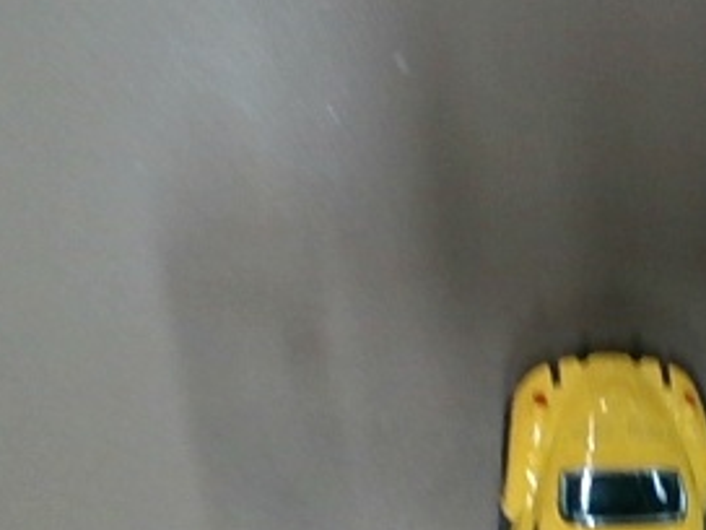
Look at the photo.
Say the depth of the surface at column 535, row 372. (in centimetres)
Maybe 22.5 centimetres.

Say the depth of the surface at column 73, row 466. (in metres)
About 0.244 metres.

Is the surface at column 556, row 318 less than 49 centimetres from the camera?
Yes.

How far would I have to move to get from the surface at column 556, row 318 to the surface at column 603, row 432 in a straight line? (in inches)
Around 1.2 inches.

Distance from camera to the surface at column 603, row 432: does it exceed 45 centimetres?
No.

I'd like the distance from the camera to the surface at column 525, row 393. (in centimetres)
22.3 centimetres, roughly.

